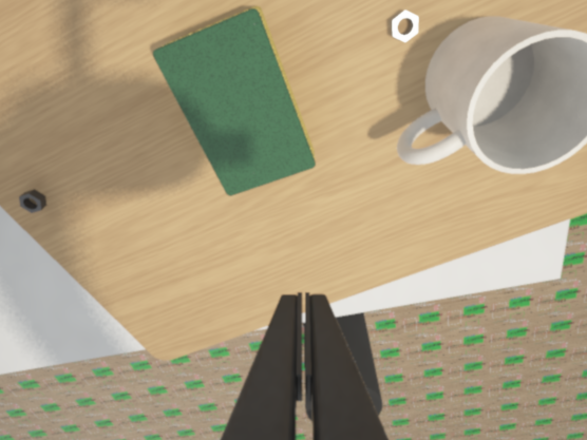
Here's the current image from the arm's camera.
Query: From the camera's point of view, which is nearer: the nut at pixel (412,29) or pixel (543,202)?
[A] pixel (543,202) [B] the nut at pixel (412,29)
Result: B
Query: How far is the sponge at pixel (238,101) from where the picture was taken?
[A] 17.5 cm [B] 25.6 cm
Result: B
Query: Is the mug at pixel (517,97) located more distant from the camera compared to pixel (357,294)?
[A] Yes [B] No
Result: B
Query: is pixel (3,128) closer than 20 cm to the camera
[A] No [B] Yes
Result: A
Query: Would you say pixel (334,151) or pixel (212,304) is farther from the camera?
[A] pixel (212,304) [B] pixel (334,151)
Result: A
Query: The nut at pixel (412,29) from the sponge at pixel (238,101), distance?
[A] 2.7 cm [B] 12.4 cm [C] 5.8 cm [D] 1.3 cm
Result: B
